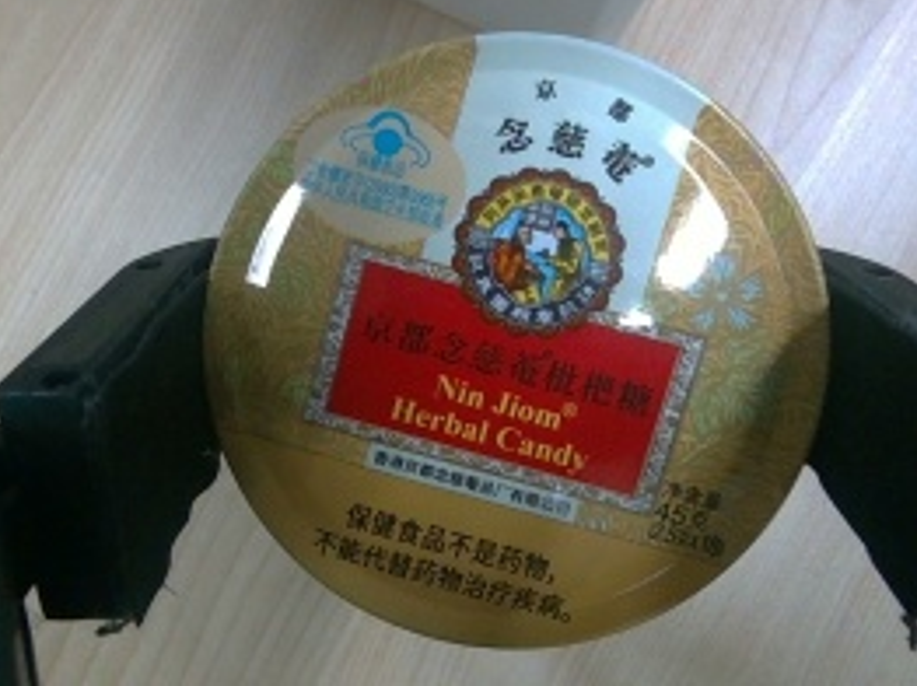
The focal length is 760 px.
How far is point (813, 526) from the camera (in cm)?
22.3
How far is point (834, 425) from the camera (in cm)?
8.6
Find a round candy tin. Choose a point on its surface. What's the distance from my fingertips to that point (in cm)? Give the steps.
Where the fingertips would meet: pixel (495, 317), depth: about 11.4 cm
Round candy tin: pixel (516, 337), depth: about 8.3 cm
Forward = object depth - fingertip depth = 8.3 - 11.4 = -3.1 cm
Right of the fingertips: about 0.0 cm
Down from the fingertips: about 0.0 cm
Straight-line distance = sqrt(forward^2 + right^2 + down^2) = sqrt((-3.1)^2 + 0.0^2 + 0.0^2) = 3.1 cm
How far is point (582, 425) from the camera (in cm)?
8.4
